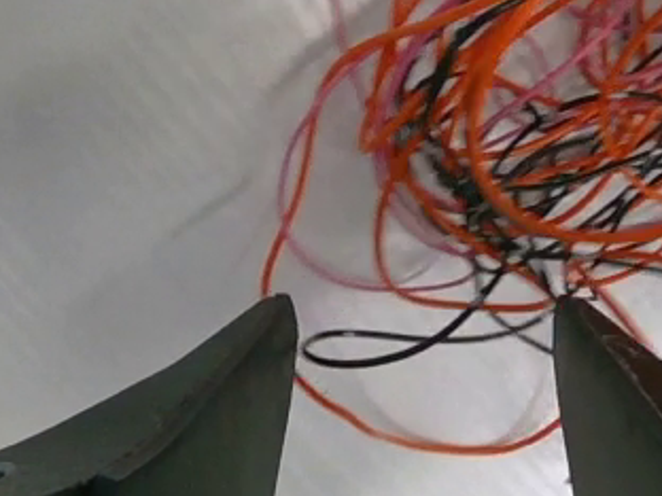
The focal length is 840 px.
The distance between the lens and point (414, 151) is 0.18 m.
For point (126, 244) versus point (111, 420), closer to the camera is point (111, 420).
Measured from the camera, point (397, 306) is 0.20 m away.
Relative to the camera, point (257, 416) sits at a depth of 0.12 m.
The picture puts point (586, 73) at a depth of 0.19 m.
